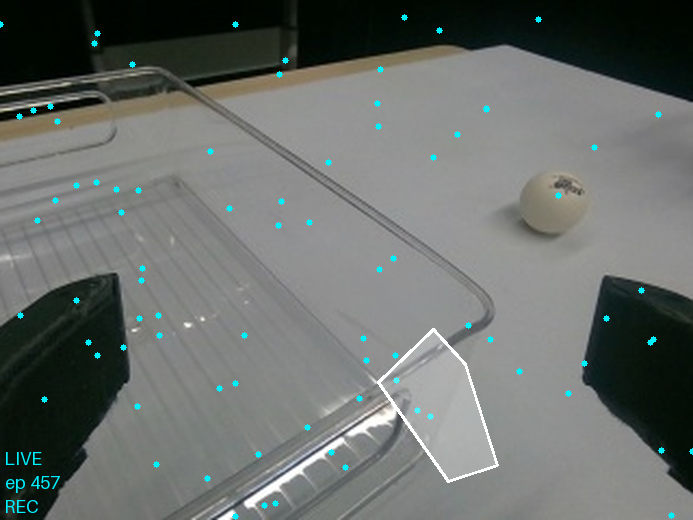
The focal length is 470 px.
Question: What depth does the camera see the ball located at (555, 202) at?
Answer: Maybe 29.5 centimeters.

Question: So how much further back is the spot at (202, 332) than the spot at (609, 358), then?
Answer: Roughly 14.2 centimeters.

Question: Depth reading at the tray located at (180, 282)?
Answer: Its depth is about 25.2 centimeters.

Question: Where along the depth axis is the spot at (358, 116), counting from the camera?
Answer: Estimated at 45.5 centimeters.

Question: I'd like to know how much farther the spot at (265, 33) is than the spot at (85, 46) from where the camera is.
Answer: It's 35.0 centimeters deeper.

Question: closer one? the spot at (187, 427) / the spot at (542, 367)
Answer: The spot at (187, 427), it seems.

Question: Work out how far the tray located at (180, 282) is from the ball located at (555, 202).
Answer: ~22.7 centimeters

